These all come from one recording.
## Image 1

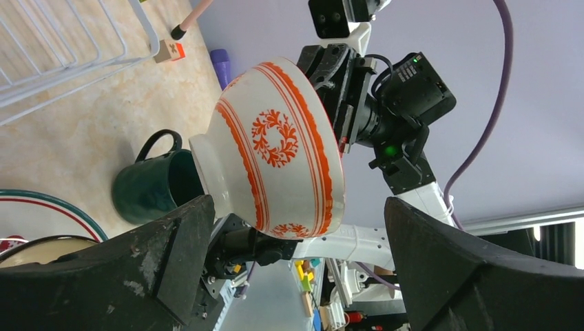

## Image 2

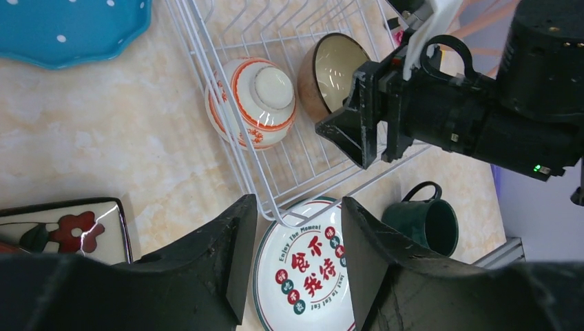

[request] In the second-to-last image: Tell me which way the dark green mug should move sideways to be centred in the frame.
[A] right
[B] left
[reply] A
